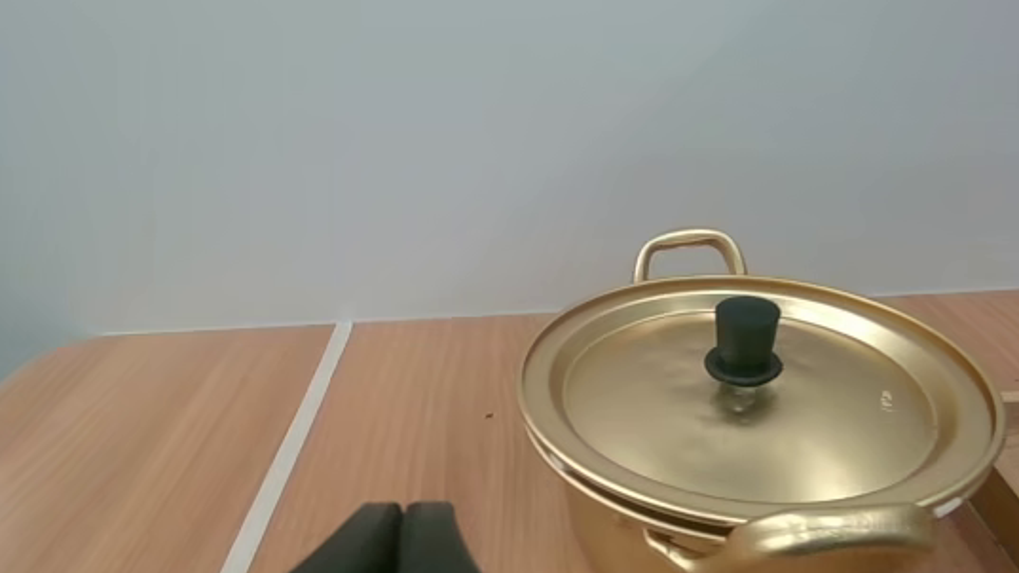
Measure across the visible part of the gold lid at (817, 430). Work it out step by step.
Actual size ≈ 17.0 cm
Opposite edges: (558, 317), (965, 495)
Apparent size = √((965 − 558)² + (495 − 317)²) = 444 px
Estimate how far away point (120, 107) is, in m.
0.440
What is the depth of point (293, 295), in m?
0.505
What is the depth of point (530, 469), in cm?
36.2
